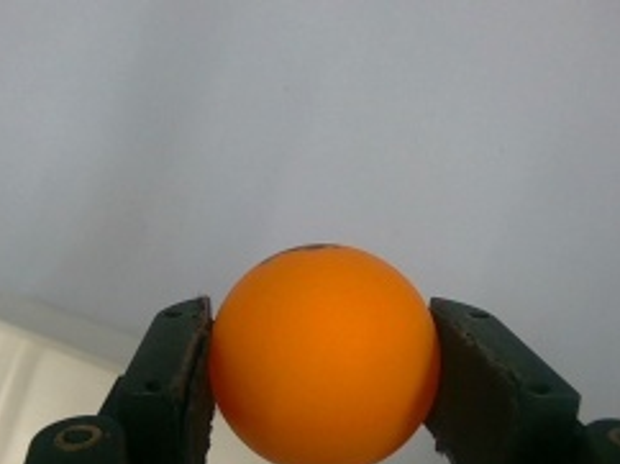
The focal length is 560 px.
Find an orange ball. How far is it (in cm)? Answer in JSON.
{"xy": [326, 357], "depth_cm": 7.7}
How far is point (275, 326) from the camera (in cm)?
7.9
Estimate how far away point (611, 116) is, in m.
0.303
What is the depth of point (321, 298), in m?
0.080
